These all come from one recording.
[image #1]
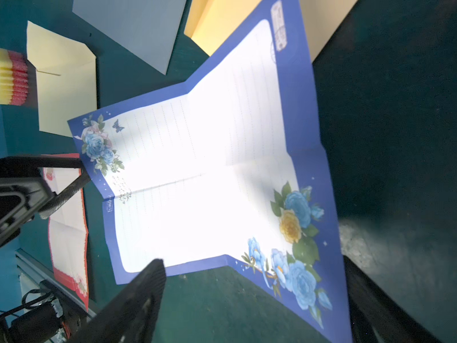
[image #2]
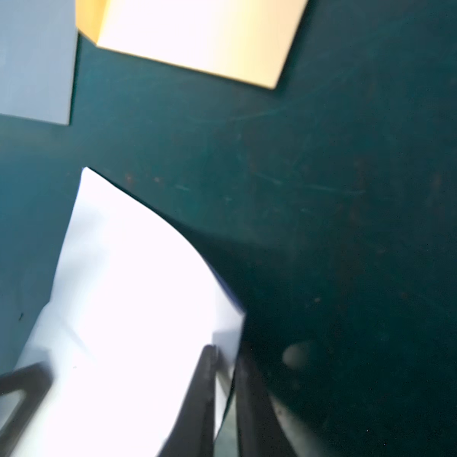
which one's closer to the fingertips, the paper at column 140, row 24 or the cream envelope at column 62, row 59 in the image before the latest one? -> the paper
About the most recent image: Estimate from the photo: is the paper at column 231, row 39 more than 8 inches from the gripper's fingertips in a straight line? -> no
